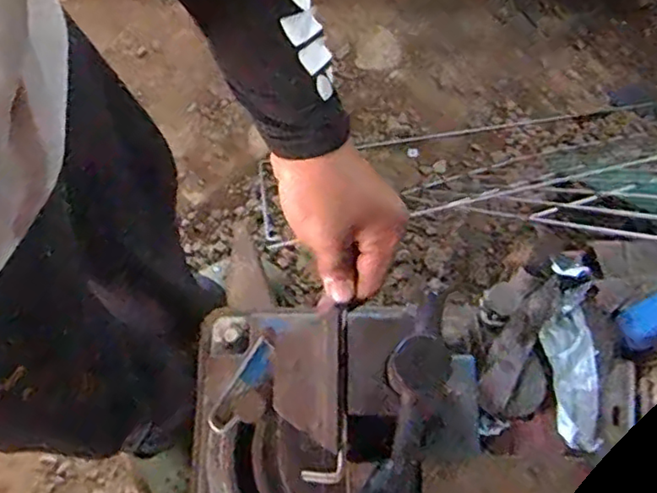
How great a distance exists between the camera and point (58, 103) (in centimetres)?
48.9

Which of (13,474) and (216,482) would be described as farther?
(13,474)

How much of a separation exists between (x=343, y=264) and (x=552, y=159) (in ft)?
3.348

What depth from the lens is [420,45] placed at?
142.3 centimetres

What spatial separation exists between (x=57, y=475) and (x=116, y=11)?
945 millimetres

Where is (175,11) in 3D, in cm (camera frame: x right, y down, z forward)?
(-33.6, -51.5, 137.6)

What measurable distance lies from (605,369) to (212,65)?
3.406 ft

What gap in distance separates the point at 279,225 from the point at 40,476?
2.097ft

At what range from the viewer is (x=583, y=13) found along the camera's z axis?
4.736 feet

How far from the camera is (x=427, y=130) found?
1359mm

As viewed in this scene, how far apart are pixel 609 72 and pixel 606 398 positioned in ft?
3.279

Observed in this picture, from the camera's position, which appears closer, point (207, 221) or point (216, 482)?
point (216, 482)

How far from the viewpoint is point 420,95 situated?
1384 millimetres

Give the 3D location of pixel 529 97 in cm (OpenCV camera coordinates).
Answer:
(44.2, -32.7, 137.7)

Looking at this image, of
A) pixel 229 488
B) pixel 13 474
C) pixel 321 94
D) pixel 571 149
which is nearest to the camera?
pixel 321 94

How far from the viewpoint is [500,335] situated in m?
0.649

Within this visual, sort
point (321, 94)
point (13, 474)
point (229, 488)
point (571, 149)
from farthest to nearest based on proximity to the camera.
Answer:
point (571, 149)
point (13, 474)
point (229, 488)
point (321, 94)

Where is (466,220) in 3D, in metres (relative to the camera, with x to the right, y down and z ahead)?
(0.274, -0.051, 1.245)

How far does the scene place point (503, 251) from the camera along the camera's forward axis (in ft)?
3.903

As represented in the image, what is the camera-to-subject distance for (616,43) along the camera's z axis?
1421 mm

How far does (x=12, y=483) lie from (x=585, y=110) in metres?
1.369

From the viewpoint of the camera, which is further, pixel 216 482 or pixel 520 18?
pixel 520 18

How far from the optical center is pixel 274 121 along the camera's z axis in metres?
0.391
